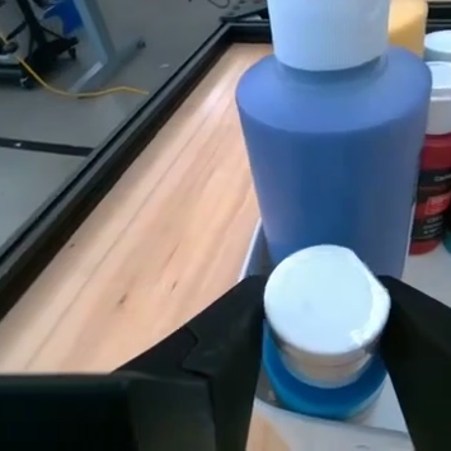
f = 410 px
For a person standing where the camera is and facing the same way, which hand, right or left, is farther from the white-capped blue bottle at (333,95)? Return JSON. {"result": "left"}
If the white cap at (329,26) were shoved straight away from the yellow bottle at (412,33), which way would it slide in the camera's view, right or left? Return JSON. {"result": "left"}
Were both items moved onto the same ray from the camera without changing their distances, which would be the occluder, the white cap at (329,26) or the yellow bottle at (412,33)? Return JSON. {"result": "the white cap"}
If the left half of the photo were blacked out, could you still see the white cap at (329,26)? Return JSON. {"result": "yes"}
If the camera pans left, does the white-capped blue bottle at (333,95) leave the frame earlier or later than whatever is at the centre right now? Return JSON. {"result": "earlier"}
